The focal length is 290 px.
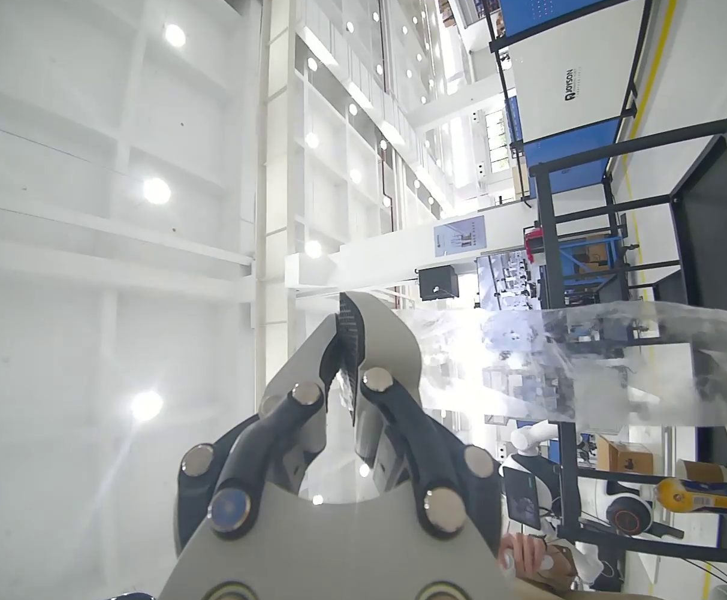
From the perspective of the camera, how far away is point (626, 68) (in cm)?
194.9

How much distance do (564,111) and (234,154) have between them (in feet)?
12.345

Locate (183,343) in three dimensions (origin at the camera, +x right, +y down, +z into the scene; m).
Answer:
(-1.972, 0.511, 3.067)

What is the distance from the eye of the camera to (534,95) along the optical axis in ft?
7.246

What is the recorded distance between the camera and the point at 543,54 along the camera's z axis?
191.5 centimetres

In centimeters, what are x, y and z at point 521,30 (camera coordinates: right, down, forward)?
(102.8, -174.7, 179.0)

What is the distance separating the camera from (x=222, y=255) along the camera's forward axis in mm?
3541

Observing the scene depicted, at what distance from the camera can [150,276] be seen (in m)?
2.875

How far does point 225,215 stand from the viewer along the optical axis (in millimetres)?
3729

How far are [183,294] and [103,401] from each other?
1222 mm

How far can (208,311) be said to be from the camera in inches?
130.53

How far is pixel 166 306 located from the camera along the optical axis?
116.88 inches

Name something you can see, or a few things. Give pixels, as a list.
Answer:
- clear tape [551,361]
